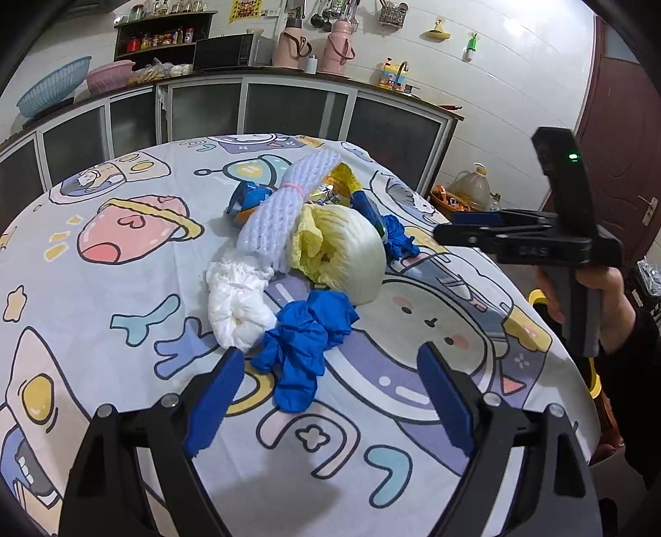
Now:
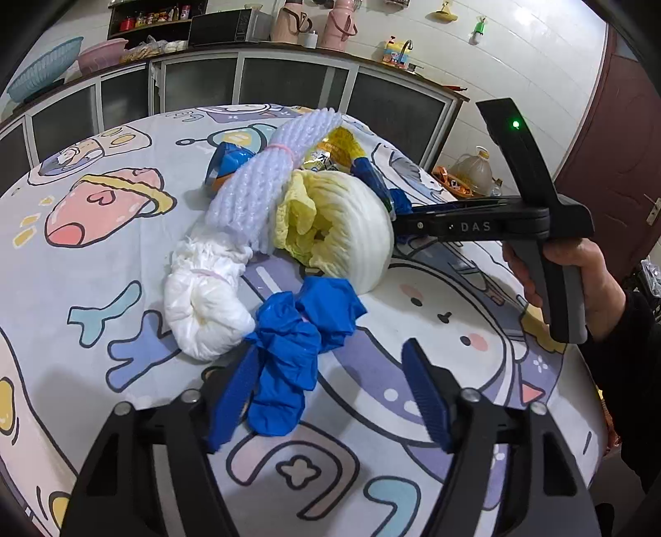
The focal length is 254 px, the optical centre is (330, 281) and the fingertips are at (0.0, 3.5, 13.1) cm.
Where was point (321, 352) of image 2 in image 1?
[326, 347]
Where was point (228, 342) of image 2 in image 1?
[259, 336]
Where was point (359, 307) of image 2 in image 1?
[353, 314]
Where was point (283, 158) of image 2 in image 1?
[295, 196]
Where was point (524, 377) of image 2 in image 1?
[505, 371]
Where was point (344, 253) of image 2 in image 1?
[346, 272]
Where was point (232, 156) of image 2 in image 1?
[253, 193]
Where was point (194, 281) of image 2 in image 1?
[233, 291]
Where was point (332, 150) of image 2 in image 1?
[334, 183]
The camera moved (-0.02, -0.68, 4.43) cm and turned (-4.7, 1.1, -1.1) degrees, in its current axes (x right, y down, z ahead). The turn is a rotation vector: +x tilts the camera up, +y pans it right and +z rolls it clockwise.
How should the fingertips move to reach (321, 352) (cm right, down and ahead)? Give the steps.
In image 1: (326, 347)
Lens distortion: small
Without the rotation = (326, 347) rotated by (4.7, -1.1, 1.1) degrees = (320, 325)
Parallax in y = 325 - 352 = -27 px
Pixels from centre = 325 - 281 = 44 px
Depth = (focal length × move down - pixels from centre × move ahead) / parallax = (254 × (-0.68) - 44 × 4.43) / (-27) = (-172.72 - 194.92) / (-27) = -367.64 / (-27) = 13.6 cm
Right of the camera = (x - centre x) × depth / focal length = (321 - 330) × 13.6 / 254 = -0.5 cm
Down from the camera = (y - centre y) × depth / focal length = (352 - 281) × 13.6 / 254 = 3.8 cm
From the fingertips = (right, down, depth) - fingertips = (-0.5, 3.8, 13.6) - (0.0, 3.5, 13.1) = (-0.5, 0.3, 0.5) cm
Between the fingers? yes
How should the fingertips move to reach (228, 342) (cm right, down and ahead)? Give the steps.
In image 1: (259, 336)
Lens distortion: small
Without the rotation = (259, 336) rotated by (4.7, -1.1, 1.1) degrees = (254, 313)
Parallax in y = 313 - 342 = -29 px
Pixels from centre = 313 - 281 = 32 px
Depth = (focal length × move down - pixels from centre × move ahead) / parallax = (254 × (-0.68) - 32 × 4.43) / (-29) = (-172.72 - 141.76) / (-29) = -314.48 / (-29) = 10.8 cm
Right of the camera ≈ -4.7 cm
Down from the camera ≈ 2.8 cm
From the fingertips = (right, down, depth) - fingertips = (-4.7, 2.8, 10.8) - (0.0, 3.5, 13.1) = (-4.7, -0.7, -2.3) cm
Between the fingers? maybe
